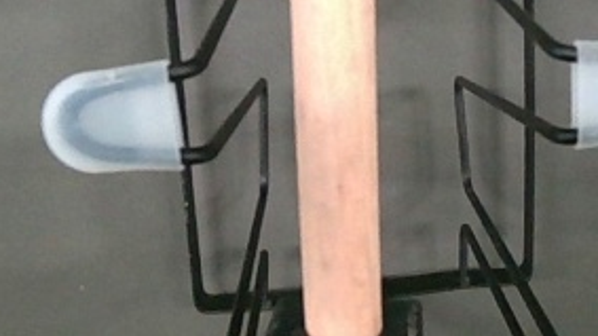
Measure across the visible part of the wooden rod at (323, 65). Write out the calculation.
Physical span: about 1.3 cm
Edge pixels: (295, 66), (375, 64)
Span in the image = sqrt((375 - 295)^2 + (66 - 64)^2) = 80 px
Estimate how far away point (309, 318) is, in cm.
14.3
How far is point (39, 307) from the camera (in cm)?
33.2
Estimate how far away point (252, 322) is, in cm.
28.8
